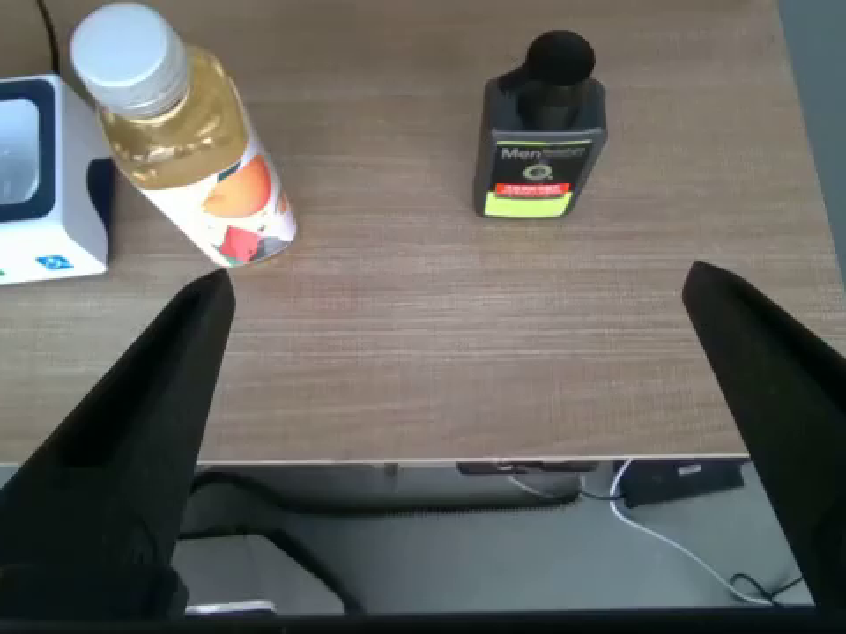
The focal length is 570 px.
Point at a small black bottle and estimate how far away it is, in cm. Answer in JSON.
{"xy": [541, 143], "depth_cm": 29.3}
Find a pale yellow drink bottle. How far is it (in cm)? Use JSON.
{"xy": [192, 150], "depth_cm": 24.6}
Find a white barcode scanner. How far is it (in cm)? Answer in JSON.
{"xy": [0, 176], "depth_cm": 34.1}
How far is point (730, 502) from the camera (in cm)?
109.1
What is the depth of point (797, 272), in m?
0.364
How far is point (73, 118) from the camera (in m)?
0.357
